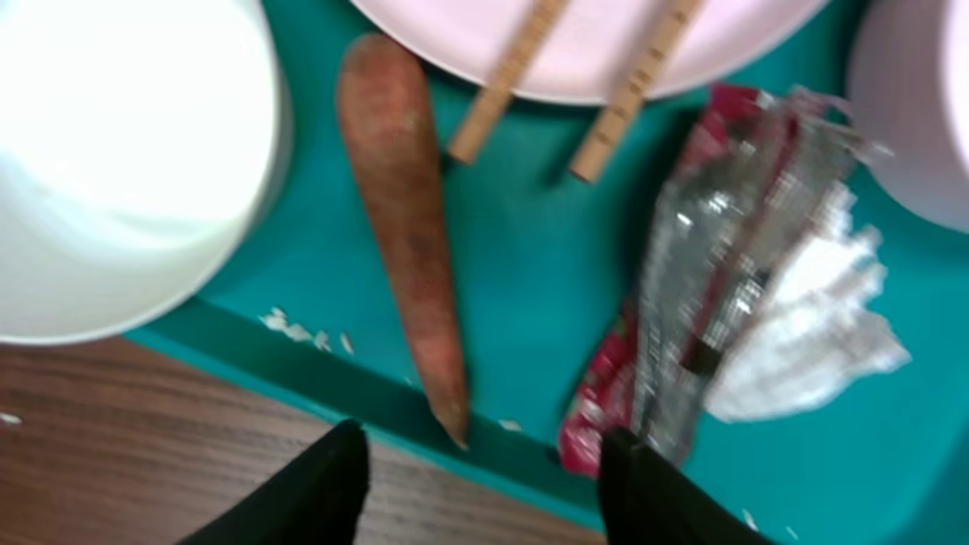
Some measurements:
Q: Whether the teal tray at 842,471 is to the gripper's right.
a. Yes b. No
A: a. Yes
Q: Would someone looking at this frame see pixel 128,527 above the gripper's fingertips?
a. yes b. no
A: b. no
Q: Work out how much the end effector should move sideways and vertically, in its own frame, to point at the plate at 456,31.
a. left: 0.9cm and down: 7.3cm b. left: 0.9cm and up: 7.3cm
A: b. left: 0.9cm and up: 7.3cm
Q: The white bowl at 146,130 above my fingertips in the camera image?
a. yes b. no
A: a. yes
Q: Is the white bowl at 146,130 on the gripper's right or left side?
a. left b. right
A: a. left
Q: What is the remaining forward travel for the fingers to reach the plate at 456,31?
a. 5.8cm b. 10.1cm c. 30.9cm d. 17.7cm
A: b. 10.1cm
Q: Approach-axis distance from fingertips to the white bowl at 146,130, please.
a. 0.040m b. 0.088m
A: b. 0.088m
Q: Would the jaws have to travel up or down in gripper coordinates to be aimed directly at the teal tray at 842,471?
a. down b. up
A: a. down
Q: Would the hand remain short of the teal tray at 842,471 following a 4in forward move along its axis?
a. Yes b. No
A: b. No
